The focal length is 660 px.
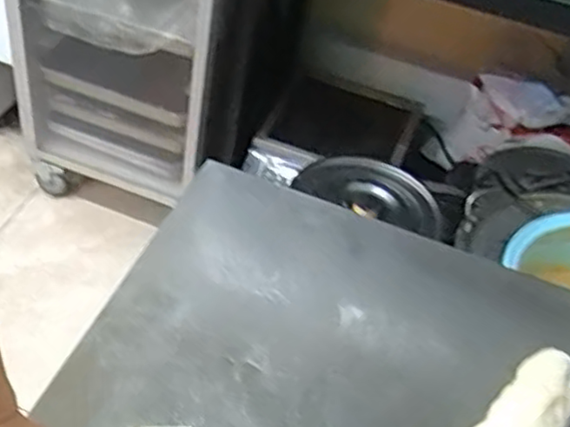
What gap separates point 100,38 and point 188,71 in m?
0.211

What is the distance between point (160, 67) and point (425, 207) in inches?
25.11

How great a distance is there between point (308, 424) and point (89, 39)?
1.191 meters

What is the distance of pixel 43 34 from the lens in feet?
4.994

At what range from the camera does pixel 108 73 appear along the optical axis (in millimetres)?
1550

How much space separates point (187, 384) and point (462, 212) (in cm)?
104.1

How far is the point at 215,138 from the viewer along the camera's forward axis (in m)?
1.583

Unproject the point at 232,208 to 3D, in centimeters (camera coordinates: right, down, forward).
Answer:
(-5.8, -0.3, 69.7)

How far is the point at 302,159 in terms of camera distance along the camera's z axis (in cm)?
165.1

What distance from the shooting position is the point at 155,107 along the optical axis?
1542 mm

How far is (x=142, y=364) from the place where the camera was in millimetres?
518

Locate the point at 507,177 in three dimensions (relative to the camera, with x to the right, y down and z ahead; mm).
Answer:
(471, -67, 1587)

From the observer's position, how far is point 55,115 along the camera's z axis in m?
1.657

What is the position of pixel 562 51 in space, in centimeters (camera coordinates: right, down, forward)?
(61.7, -35.6, 172.9)

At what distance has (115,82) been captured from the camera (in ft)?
5.112

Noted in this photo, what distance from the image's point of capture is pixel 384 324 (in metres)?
0.664

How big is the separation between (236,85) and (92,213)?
0.555 meters
